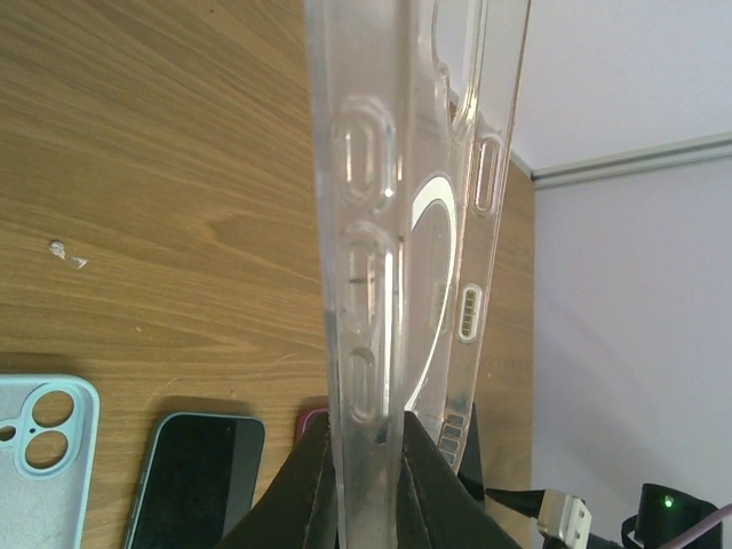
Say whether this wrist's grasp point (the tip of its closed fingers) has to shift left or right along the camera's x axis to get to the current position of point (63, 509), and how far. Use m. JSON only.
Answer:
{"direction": "left", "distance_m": 0.136}

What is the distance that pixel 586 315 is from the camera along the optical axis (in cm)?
70.2

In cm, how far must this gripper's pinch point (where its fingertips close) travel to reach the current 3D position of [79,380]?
16.9

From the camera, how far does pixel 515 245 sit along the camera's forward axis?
0.648 metres

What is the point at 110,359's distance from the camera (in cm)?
22.3

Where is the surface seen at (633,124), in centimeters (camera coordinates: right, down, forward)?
(35.8, -20.7, 59.1)

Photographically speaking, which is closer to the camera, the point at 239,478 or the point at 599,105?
the point at 239,478

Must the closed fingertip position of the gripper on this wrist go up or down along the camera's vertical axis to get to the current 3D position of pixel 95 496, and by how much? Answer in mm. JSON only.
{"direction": "down", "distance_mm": 71}

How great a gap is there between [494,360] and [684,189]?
38.6cm

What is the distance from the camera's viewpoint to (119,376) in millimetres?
225

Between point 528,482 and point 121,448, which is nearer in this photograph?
point 121,448

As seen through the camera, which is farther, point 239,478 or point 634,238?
point 634,238

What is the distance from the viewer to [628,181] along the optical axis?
69.5 centimetres

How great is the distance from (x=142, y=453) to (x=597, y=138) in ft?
2.212

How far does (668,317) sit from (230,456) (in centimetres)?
63.5

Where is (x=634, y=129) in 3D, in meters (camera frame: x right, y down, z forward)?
(0.369, -0.205, 0.608)

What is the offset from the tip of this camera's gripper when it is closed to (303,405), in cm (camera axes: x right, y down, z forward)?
(-4.4, 5.6, 22.6)

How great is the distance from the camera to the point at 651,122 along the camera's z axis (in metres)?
0.586

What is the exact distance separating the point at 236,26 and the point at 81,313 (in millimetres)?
204

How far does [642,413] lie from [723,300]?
18.9cm

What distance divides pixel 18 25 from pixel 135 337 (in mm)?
153

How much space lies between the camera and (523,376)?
0.650m

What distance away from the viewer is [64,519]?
7.88 inches

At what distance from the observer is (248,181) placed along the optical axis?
293mm

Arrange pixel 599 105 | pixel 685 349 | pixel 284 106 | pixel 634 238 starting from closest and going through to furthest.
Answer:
pixel 284 106, pixel 599 105, pixel 685 349, pixel 634 238

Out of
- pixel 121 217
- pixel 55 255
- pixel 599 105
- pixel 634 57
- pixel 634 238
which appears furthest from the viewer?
pixel 634 238

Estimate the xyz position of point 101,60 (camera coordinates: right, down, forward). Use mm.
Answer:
(-134, -112, 226)
